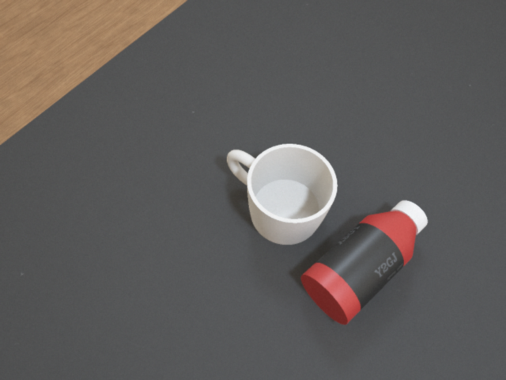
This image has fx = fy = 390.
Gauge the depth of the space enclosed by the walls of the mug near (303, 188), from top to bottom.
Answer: roughly 2.1 inches
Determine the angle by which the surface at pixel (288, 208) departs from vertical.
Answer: roughly 90 deg
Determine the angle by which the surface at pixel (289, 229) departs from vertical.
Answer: roughly 2 deg
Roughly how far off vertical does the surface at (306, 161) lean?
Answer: roughly 2 deg
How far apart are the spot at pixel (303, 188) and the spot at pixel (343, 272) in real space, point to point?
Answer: roughly 4.2 inches
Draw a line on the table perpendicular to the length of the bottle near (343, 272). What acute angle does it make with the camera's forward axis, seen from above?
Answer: roughly 41 deg
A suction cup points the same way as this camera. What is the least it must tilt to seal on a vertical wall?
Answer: roughly 62 deg
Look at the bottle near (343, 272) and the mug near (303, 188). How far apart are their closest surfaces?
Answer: roughly 0.9 inches
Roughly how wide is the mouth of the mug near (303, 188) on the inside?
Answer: roughly 2.7 inches
